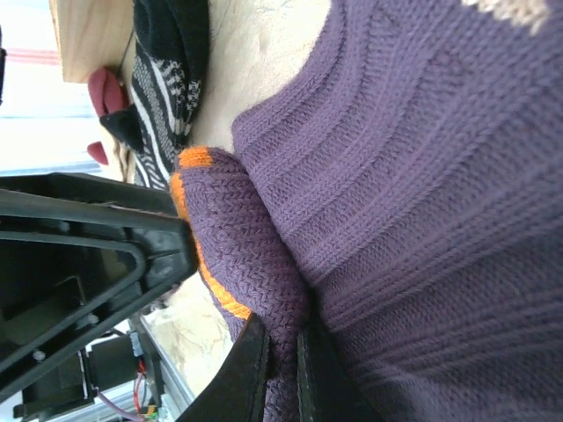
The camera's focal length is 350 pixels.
point x=397, y=385 distance from viewpoint = 0.070 metres
measured depth of point x=303, y=169 = 0.081 metres
point x=203, y=179 farther than point x=366, y=170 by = 0.022 metres
sensor-to-point x=239, y=298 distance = 0.083 metres
camera range to point x=363, y=267 = 0.074 metres
point x=71, y=381 depth from viewpoint = 0.427 metres
